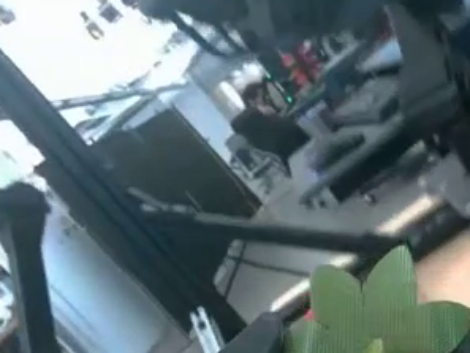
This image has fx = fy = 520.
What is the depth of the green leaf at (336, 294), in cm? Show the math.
True size ≈ 1.1 cm
Opposite edges: (336, 268), (336, 328)
Apparent size = 328 - 268 = 60 px
Depth = focal length * true size / apparent size = 520 * 1.1 / 60 = 9.5 cm
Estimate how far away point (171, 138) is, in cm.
451.1
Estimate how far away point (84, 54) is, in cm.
438.1
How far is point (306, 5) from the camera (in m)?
0.30
